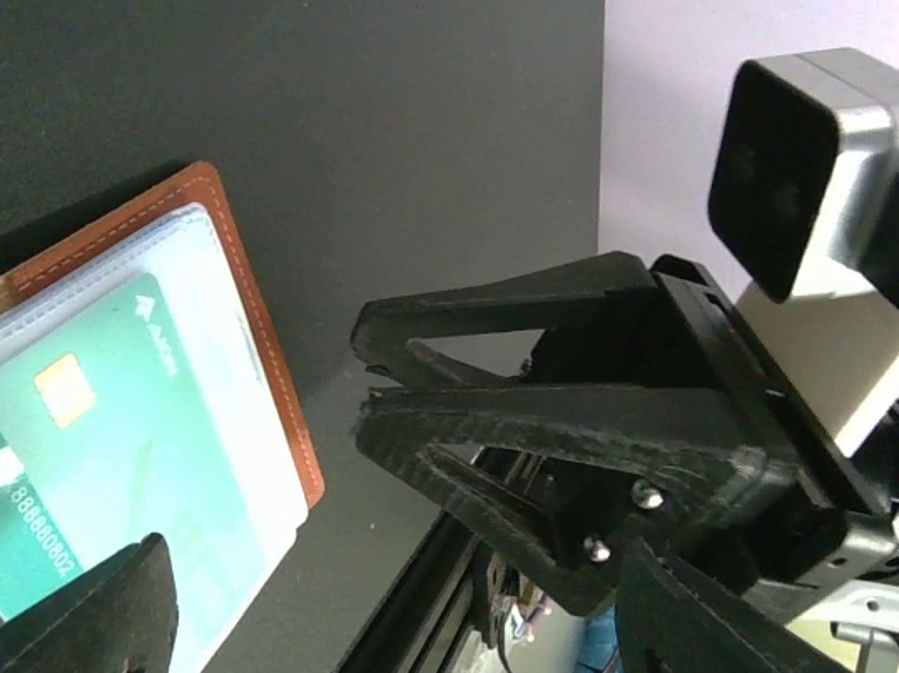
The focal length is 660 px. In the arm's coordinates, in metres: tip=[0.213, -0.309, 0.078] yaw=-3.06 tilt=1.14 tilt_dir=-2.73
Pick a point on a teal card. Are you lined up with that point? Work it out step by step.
Teal card: at (84, 448)
Spot straight below the gripper: (94, 504)
Error right in the image ≈ -0.001 m
Error up in the image ≈ 0.011 m
Image right, in the arm's axes = (cos(yaw), sin(yaw)) = (cos(-3.06), sin(-3.06)) = (-0.997, -0.082)
Image up, in the arm's axes = (-sin(yaw), cos(yaw)) = (0.082, -0.997)
Move = error right × image right + error up × image up = -0.001 × (-0.997, -0.082) + 0.011 × (0.082, -0.997) = (0.002, -0.011) m
New position = tip + move = (0.213, -0.309) + (0.002, -0.011) = (0.215, -0.320) m
Length of the move = √(0.002² + (-0.011)²) = 0.011 m
Lined up (within 0.02 m)? 0.011 < 0.02, so yes
